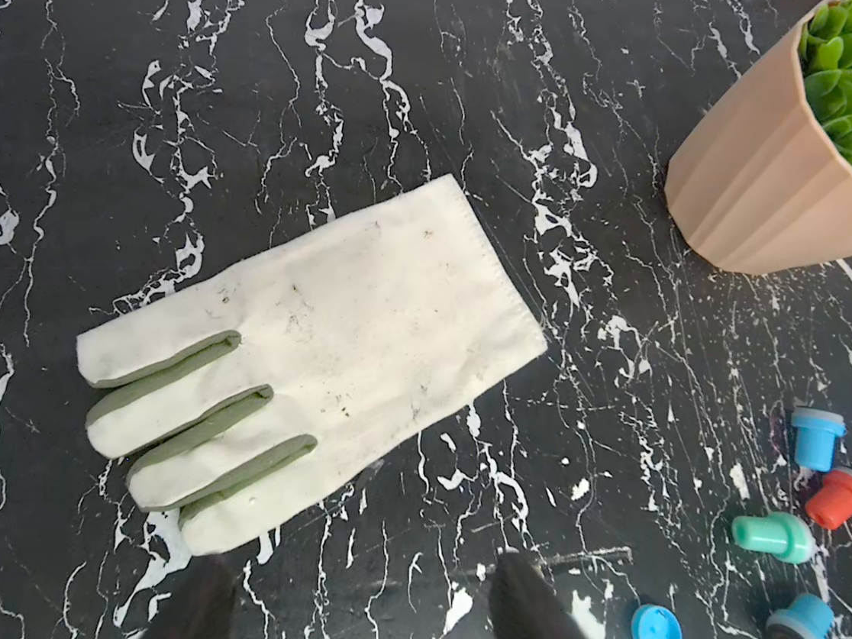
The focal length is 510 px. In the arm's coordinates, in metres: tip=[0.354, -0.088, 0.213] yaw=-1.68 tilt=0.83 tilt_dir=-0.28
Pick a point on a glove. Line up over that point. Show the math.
Glove: pixel (299, 362)
Spot straight below the gripper: (301, 521)
Gap right in the picture ≈ -0.005 m
Gap up in the picture ≈ 0.080 m
Picture right, in the arm's axes = (cos(yaw), sin(yaw)) = (cos(-1.68), sin(-1.68)) = (-0.109, -0.994)
Picture up, in the arm's axes = (-sin(yaw), cos(yaw)) = (0.994, -0.109)
Move = gap right · picture right + gap up · picture up = -0.005 · (-0.109, -0.994) + 0.080 · (0.994, -0.109) = (0.080, -0.004) m
New position = tip + move = (0.354, -0.088) + (0.080, -0.004) = (0.434, -0.092) m
Length of the move = √(0.080² + (-0.004)²) = 0.080 m
Lined up before moving (within 0.02 m)? 0.080 ≥ 0.02, so no
